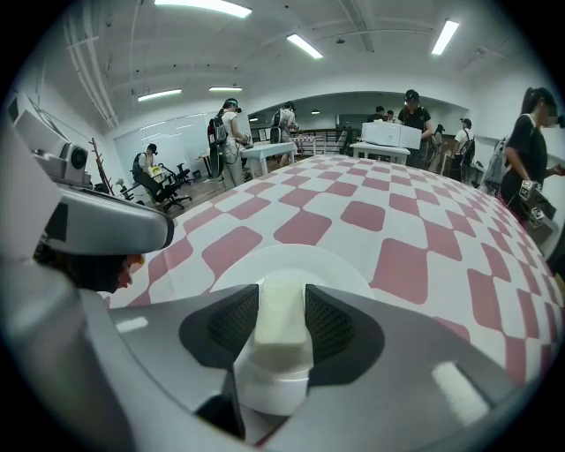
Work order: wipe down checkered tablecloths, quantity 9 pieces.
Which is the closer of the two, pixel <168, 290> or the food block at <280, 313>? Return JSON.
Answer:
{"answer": "food block at <280, 313>"}
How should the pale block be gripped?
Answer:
Gently, from both sides, without squeezing hard
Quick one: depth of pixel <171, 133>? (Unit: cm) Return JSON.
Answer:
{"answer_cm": 320.2}
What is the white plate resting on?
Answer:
The checkered tablecloth
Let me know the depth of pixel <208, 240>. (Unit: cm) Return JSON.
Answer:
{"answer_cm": 20.1}
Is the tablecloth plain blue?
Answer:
No, it has a pink and white checkered pattern.
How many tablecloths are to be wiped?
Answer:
The work order lists 9 pieces.
